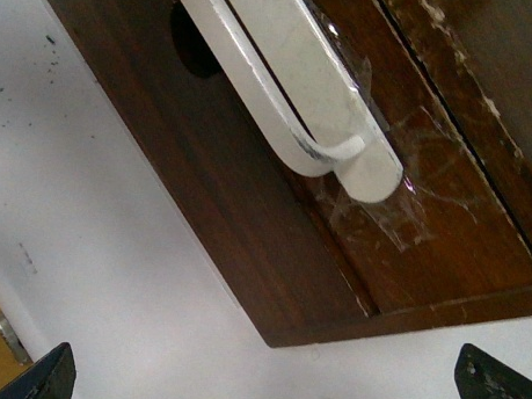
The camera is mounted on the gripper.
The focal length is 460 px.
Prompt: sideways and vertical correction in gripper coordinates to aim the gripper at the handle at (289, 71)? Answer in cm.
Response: Right 2.1 cm, up 3.9 cm

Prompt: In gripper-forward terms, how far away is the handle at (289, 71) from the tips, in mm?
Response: 126 mm

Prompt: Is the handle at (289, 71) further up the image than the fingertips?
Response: Yes

